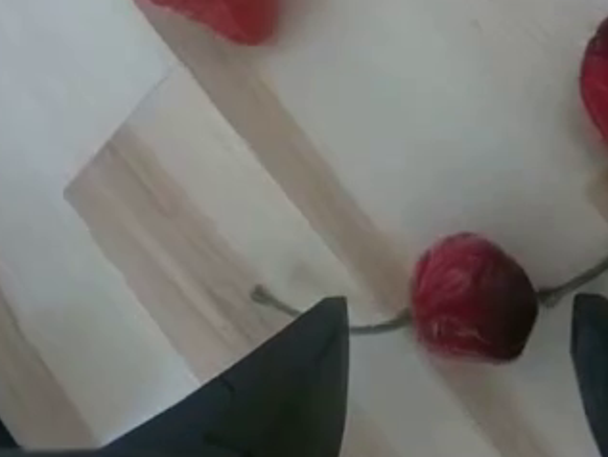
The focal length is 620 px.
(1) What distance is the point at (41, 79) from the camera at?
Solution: 148mm
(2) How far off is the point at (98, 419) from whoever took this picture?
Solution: 152mm
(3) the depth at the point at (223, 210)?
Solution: 132mm
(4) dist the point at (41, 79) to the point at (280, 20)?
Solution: 60mm
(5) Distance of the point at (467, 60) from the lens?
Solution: 108mm
